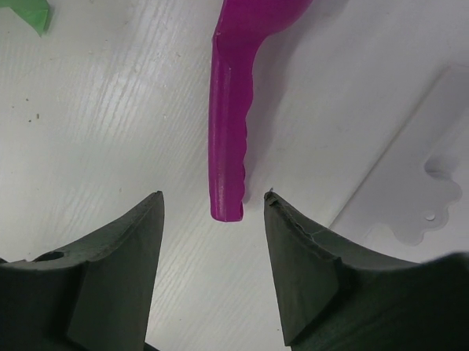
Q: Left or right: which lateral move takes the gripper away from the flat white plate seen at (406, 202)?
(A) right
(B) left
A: B
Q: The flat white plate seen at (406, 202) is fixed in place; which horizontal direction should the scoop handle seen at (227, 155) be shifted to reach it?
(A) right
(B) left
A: A
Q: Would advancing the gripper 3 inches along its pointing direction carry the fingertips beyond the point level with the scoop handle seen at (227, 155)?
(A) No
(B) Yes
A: B
